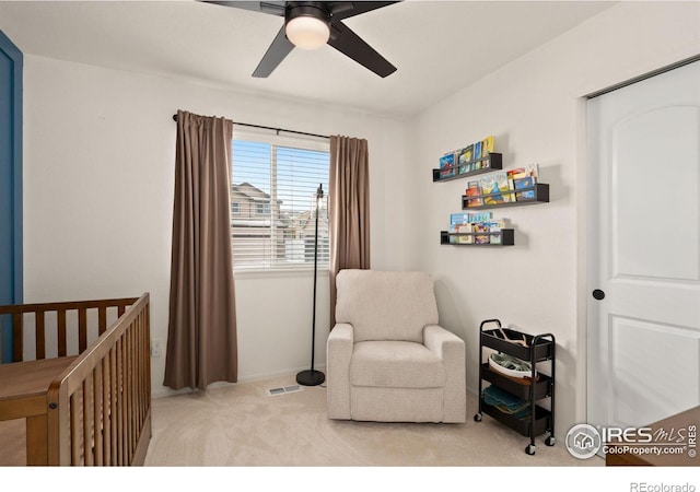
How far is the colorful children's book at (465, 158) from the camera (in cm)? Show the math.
Edges: (467, 146), (465, 172)
Physical size ≈ 19.7 cm
Apparent size = √((467 - 465)² + (172 - 146)²) = 26 px
Focal length ≈ 370 px
Distance = focal length · physical size / apparent size = 370 · 19.7 / 26 = 280.3 cm
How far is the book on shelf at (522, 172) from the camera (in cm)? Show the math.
Edges: (506, 172), (539, 172)
Physical size ≈ 20.4 cm
Apparent size = 539 - 506 = 33 px
Distance = focal length · physical size / apparent size = 370 · 20.4 / 33 = 228.7 cm
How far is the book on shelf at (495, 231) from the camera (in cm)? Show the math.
Edges: (493, 217), (493, 244)
Physical size ≈ 18.2 cm
Apparent size = 244 - 217 = 27 px
Distance = focal length · physical size / apparent size = 370 · 18.2 / 27 = 249.4 cm
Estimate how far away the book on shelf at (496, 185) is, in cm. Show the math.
Edges: (493, 171), (499, 203)
Physical size ≈ 22.2 cm
Apparent size = √((499 - 493)² + (203 - 171)²) = 33 px
Distance = focal length · physical size / apparent size = 370 · 22.2 / 33 = 248.9 cm
